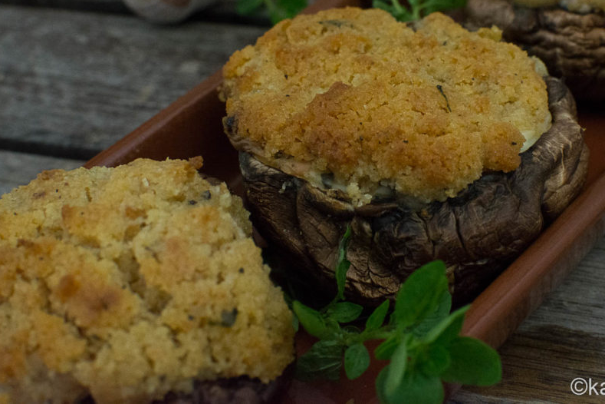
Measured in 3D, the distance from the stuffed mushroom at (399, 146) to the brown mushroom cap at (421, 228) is 2 cm.
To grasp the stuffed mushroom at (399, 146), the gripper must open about 9 cm.
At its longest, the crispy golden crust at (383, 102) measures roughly 8 cm.
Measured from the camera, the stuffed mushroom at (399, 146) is 28 cm away.
